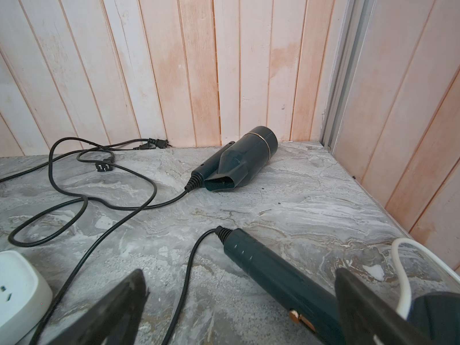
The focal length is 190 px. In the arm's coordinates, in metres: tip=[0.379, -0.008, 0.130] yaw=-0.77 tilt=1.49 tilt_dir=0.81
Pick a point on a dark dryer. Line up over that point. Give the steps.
Dark dryer: pixel (275, 275)
Spot straight below the gripper: below the image
Error right in the image ~ 0.029 m
Error up in the image ~ 0.059 m
Image right, in the arm's axes = (cos(yaw), sin(yaw)) = (cos(-0.77), sin(-0.77)) = (0.718, -0.696)
Image up, in the arm's axes = (-sin(yaw), cos(yaw)) = (0.696, 0.718)
Move = error right * image right + error up * image up = 0.029 * (0.718, -0.696) + 0.059 * (0.696, 0.718) = (0.062, 0.022) m
Target = tip + move = (0.379, -0.008) + (0.062, 0.022) = (0.441, 0.014) m
Distance to move = sqrt(0.062**2 + 0.022**2) = 0.066 m
Lined up already (within 0.02 m)? 0.066 >= 0.02, so no
